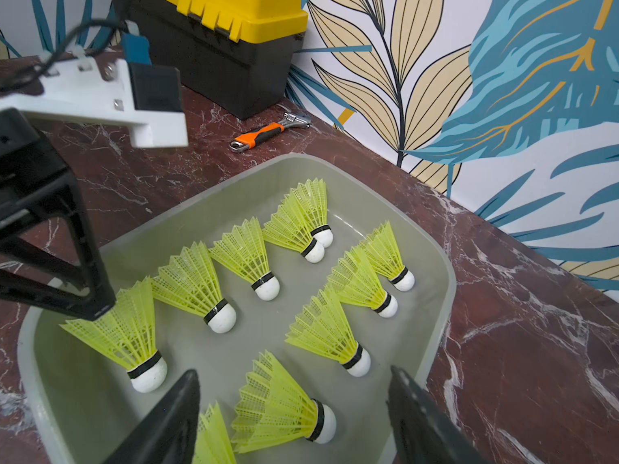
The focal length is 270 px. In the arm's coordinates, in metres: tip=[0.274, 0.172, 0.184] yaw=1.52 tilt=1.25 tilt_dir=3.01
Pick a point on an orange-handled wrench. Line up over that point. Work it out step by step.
Orange-handled wrench: at (247, 140)
Where the gripper would land: (247, 447)
Gap right in the image ~ -0.048 m
Gap up in the image ~ 0.387 m
Image right, in the arm's axes = (cos(yaw), sin(yaw)) = (cos(1.52), sin(1.52)) = (0.051, 0.999)
Image up, in the arm's axes = (-sin(yaw), cos(yaw)) = (-0.999, 0.051)
Move = gap right * image right + gap up * image up = -0.048 * (0.051, 0.999) + 0.387 * (-0.999, 0.051) = (-0.389, -0.028) m
Target = tip + move = (0.274, 0.172) + (-0.389, -0.028) = (-0.115, 0.144) m
Length of the move = sqrt((-0.389)**2 + (-0.028)**2) = 0.390 m
Lined up before moving (within 0.02 m)? 0.390 >= 0.02, so no
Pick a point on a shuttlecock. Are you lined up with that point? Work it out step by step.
Shuttlecock: at (279, 416)
Where the gripper would land: (247, 447)
Gap right in the image ~ 0.019 m
Gap up in the image ~ 0.016 m
Image right, in the arm's axes = (cos(yaw), sin(yaw)) = (cos(1.52), sin(1.52)) = (0.051, 0.999)
Image up, in the arm's axes = (-sin(yaw), cos(yaw)) = (-0.999, 0.051)
Move = gap right * image right + gap up * image up = 0.019 * (0.051, 0.999) + 0.016 * (-0.999, 0.051) = (-0.015, 0.020) m
Target = tip + move = (0.274, 0.172) + (-0.015, 0.020) = (0.259, 0.192) m
Length of the move = sqrt((-0.015)**2 + 0.020**2) = 0.025 m
Lined up (within 0.02 m)? 0.025 >= 0.02, so no
